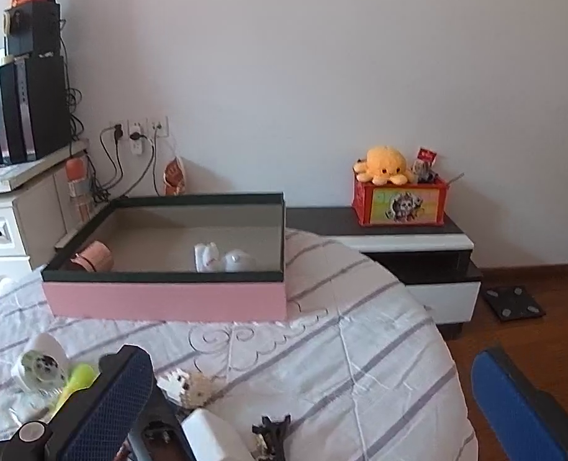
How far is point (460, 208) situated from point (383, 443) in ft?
4.994

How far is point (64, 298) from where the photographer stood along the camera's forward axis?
0.381 m

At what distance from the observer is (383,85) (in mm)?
1366

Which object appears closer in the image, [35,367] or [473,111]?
[35,367]

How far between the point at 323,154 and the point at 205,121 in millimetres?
477

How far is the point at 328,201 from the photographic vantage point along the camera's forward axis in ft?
5.103

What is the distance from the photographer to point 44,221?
1.138 meters

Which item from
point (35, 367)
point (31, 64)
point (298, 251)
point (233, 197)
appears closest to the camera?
point (35, 367)

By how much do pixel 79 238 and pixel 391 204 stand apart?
43.00 inches

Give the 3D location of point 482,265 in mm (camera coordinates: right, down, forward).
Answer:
(964, 169, 1682)

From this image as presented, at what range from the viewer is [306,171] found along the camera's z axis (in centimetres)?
150.4

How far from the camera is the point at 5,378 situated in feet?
0.943

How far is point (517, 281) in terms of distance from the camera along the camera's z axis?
1681 millimetres

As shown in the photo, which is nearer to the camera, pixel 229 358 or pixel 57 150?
pixel 229 358

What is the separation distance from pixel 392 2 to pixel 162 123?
1.009 meters

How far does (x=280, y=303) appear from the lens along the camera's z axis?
0.382 m

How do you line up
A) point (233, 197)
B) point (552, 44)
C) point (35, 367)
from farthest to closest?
1. point (552, 44)
2. point (233, 197)
3. point (35, 367)

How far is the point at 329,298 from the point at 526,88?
1521 millimetres

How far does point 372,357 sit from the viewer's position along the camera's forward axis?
33.0 centimetres

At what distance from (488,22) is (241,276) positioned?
1.526 metres

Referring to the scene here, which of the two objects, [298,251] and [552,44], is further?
[552,44]

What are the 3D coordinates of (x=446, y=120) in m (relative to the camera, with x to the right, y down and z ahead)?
(0.651, -0.454, 1.411)

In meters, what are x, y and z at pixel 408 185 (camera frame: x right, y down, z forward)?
(0.440, -0.160, 1.301)
